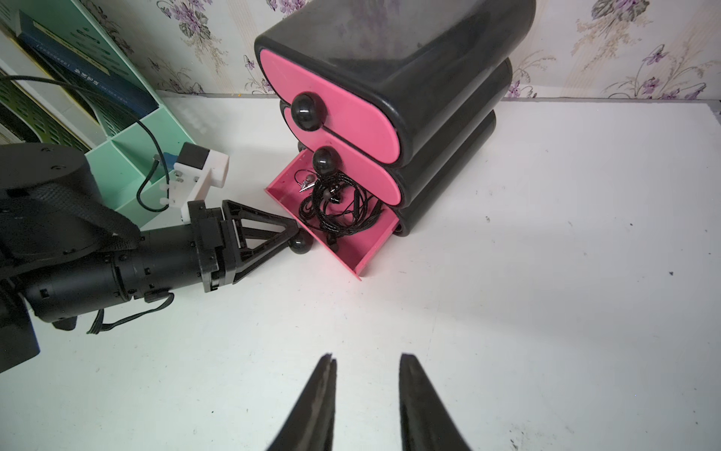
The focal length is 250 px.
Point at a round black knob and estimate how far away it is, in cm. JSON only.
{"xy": [306, 108], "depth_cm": 21.0}
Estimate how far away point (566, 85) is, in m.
0.411
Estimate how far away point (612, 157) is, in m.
0.335
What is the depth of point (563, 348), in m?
0.244
